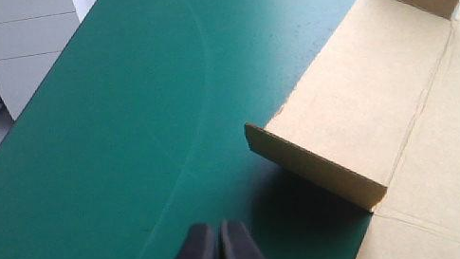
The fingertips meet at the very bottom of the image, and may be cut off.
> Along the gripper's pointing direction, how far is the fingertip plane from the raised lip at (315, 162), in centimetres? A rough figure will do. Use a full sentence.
The remaining forward travel before the fingers are even with the raised lip at (315, 162) is 18 cm.
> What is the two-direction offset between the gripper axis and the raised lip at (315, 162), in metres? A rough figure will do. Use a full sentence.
In the gripper's own frame, pointing the fingers straight at the raised lip at (315, 162) calls for a shift of 0.07 m to the right and 0.06 m down.
